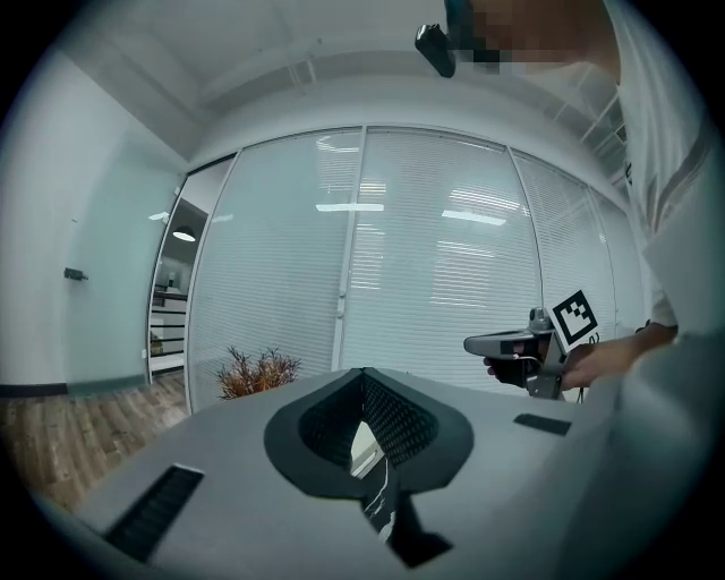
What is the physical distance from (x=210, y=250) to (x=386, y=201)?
1216 mm

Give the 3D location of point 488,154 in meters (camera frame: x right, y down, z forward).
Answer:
(0.880, -0.924, 0.833)

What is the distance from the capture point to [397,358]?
731mm

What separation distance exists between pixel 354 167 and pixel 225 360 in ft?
4.614

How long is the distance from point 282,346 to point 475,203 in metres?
1.291

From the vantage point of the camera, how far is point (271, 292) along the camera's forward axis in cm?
84.9

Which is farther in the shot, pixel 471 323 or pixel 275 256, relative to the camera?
pixel 275 256

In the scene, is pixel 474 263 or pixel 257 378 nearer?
pixel 257 378

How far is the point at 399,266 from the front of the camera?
0.792 meters

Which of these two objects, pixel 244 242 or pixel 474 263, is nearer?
pixel 474 263

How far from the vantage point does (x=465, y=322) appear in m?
0.717

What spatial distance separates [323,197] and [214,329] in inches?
41.22

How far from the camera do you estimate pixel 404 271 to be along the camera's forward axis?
2.578 ft

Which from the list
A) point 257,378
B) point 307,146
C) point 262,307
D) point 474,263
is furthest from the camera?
point 307,146

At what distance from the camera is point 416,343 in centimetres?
73.1

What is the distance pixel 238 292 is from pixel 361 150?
1162 mm

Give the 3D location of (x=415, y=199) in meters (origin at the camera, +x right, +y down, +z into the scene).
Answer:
(0.290, -0.475, 0.835)

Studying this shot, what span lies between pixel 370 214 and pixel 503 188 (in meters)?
0.865

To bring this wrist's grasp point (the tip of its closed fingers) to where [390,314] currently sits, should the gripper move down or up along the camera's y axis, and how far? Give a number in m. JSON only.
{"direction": "down", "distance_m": 0.065}

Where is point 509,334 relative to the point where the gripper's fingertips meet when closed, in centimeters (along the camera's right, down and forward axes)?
(20.9, 1.5, 9.0)

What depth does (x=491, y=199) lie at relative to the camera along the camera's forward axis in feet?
2.585

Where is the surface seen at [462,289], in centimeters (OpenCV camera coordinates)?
(48.1, 0.5, 74.1)

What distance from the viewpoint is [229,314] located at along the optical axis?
0.866m

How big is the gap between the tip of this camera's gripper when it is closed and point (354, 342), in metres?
0.685

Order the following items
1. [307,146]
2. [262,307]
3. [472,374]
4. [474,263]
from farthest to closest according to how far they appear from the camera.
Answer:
[307,146] > [262,307] > [474,263] > [472,374]

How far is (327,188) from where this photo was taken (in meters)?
0.902

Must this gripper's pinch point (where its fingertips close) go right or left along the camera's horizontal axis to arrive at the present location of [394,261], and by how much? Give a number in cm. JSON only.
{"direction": "right", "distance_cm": 15.2}
